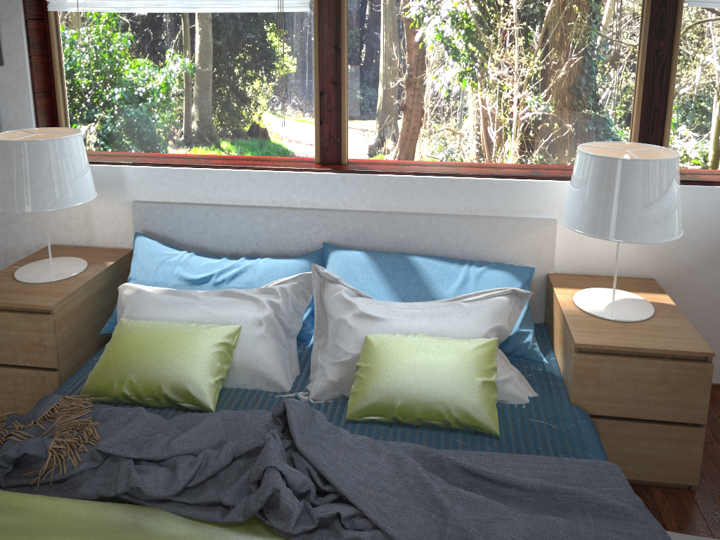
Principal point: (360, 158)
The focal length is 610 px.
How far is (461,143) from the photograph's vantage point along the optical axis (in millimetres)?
2694

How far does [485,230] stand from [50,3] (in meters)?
2.20

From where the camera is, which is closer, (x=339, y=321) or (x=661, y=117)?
(x=339, y=321)

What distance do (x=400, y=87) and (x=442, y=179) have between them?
0.44 m

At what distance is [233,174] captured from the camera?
2729 millimetres

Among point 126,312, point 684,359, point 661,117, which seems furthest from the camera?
point 661,117

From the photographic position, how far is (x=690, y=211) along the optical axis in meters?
2.48

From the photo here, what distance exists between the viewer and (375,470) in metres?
1.53

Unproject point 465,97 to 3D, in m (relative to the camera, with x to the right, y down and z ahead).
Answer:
(0.46, -0.27, 2.65)

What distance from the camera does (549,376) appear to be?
7.20ft

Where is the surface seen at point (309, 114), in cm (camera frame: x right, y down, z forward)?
(-23, -20, 277)

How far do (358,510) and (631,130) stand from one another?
188 cm

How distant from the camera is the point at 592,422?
79.3 inches

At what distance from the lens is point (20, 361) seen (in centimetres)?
233

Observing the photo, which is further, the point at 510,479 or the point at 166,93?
the point at 166,93

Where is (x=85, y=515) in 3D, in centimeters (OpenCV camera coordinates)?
(-66, 86, 147)

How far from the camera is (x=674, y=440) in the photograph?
2014mm

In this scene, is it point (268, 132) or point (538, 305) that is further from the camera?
point (268, 132)

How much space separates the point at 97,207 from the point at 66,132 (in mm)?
482

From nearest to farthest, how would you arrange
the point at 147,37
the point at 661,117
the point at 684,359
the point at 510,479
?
the point at 510,479, the point at 684,359, the point at 661,117, the point at 147,37

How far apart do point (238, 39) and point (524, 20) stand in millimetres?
1245

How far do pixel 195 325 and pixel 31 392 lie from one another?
0.77m

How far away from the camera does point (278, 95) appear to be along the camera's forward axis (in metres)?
2.77
